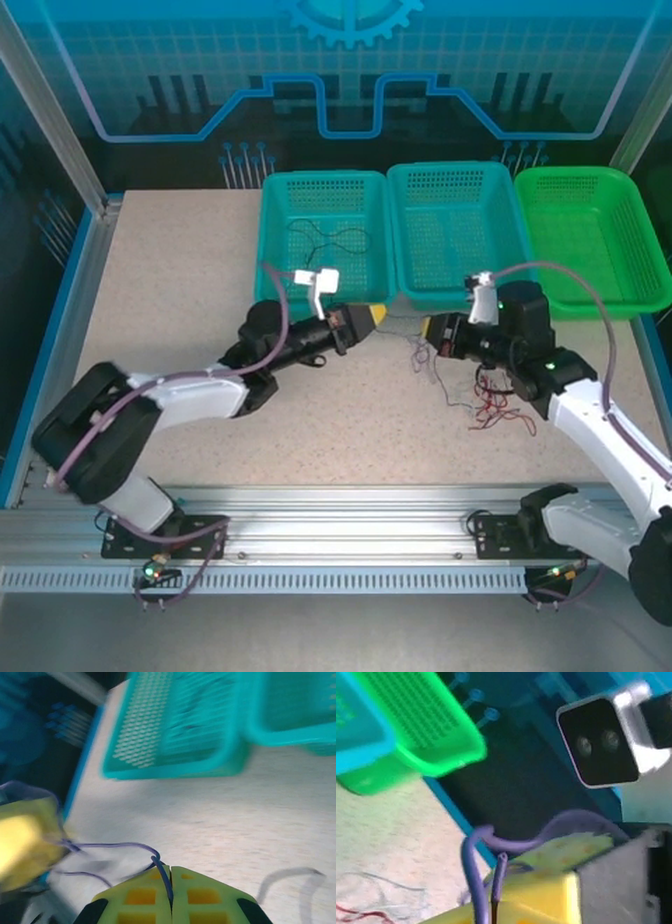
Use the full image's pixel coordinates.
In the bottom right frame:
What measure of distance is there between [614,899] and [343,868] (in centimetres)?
31.1

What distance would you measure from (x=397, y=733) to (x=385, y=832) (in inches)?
8.20

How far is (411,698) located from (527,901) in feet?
1.833

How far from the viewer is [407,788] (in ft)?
1.960

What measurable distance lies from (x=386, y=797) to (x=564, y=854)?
0.400 metres

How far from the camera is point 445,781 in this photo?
71.0cm

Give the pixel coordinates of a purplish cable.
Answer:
[470, 865]

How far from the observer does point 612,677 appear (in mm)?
615

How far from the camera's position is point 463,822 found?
0.688m

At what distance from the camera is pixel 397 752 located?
0.421 m

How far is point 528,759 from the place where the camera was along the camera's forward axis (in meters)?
0.669

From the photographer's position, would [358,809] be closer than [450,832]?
Yes

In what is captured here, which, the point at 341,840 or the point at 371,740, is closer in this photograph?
the point at 371,740

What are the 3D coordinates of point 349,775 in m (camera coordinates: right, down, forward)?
(-0.165, -0.024, 0.472)

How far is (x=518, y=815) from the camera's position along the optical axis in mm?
690

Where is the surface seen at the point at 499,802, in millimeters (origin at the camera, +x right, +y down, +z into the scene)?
(-8, 5, 693)

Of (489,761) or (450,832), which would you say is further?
(489,761)

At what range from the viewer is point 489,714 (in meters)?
0.670
